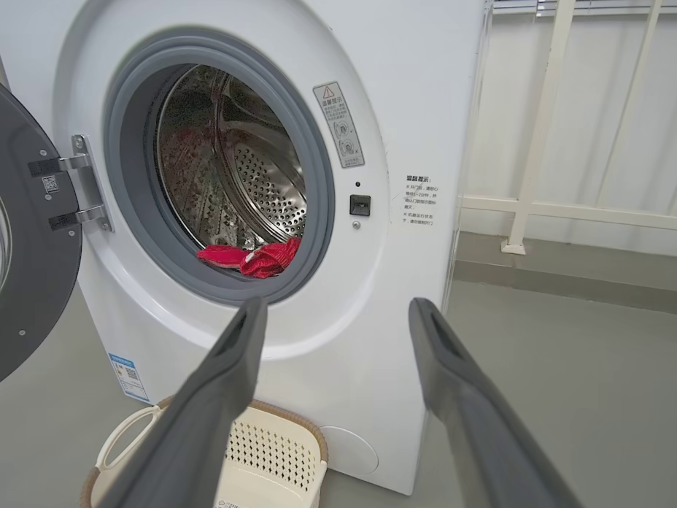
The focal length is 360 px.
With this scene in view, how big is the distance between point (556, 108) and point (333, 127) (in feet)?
3.075

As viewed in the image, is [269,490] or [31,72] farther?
[269,490]

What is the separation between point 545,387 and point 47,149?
0.936 m

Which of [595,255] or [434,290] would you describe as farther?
[595,255]

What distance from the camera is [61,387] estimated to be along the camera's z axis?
2.461 ft

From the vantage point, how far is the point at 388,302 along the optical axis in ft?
1.279

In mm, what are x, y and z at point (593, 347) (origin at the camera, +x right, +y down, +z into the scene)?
(585, 216, 824)

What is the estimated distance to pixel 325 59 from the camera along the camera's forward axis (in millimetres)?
320

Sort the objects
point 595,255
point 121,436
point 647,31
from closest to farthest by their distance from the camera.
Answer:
1. point 121,436
2. point 647,31
3. point 595,255

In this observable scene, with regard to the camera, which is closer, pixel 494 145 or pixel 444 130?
pixel 444 130

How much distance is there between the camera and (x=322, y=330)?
46.0cm

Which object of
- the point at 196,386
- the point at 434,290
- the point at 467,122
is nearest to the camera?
the point at 196,386

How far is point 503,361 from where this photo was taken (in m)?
0.796

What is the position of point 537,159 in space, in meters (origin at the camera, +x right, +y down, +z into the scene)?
(0.546, -0.260, 0.984)

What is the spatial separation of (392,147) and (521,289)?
0.903m

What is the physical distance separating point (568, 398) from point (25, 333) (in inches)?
36.24

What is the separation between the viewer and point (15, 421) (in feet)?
2.192

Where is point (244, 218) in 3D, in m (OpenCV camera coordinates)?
(-0.208, -0.077, 0.771)

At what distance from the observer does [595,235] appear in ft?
3.720

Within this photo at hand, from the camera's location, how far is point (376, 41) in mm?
287

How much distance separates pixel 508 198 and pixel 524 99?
279 mm

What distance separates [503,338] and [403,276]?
2.016 feet

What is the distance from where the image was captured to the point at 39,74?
1.379 ft
